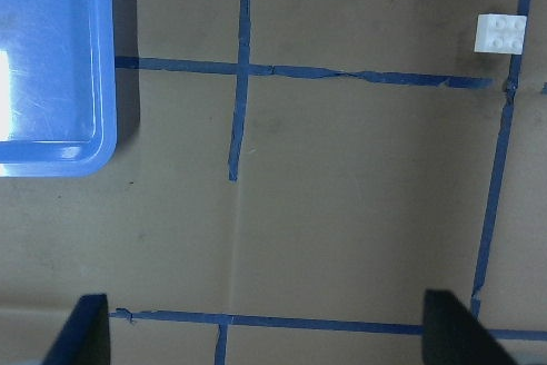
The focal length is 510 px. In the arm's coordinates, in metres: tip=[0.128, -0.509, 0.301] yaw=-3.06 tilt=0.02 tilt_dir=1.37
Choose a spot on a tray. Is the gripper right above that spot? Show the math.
Tray: at (106, 16)
Spot straight below the gripper: (241, 142)
Offset right in the image ≈ -0.108 m
Offset up in the image ≈ 0.111 m
Image right, in the arm's axes = (cos(yaw), sin(yaw)) = (cos(-3.06), sin(-3.06)) = (-0.997, -0.082)
Image up, in the arm's axes = (-sin(yaw), cos(yaw)) = (0.082, -0.997)
Move = offset right × image right + offset up × image up = -0.108 × (-0.997, -0.082) + 0.111 × (0.082, -0.997) = (0.117, -0.102) m
New position = tip + move = (0.128, -0.509) + (0.117, -0.102) = (0.245, -0.611) m
Distance to move = √(0.117² + (-0.102)²) = 0.155 m
Lined up (within 0.02 m)? 0.155 ≥ 0.02, so no
